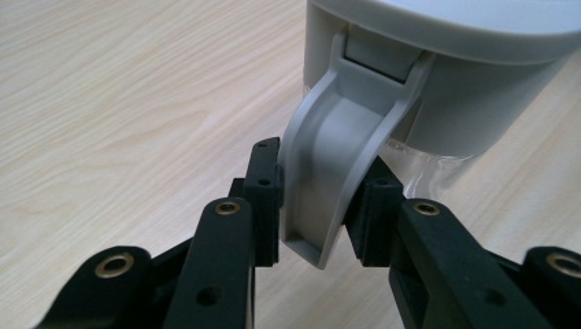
Give the pixel coordinates of the grey clip handle.
(x=336, y=165)
Distance of the pale grey lid at (x=440, y=28) from the lens (millimetres)?
61 millimeters
Point (x=567, y=155) is how far from the camera (millimetres)?
171 millimeters
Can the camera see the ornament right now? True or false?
False
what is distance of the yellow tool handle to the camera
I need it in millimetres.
Yellow tool handle not found
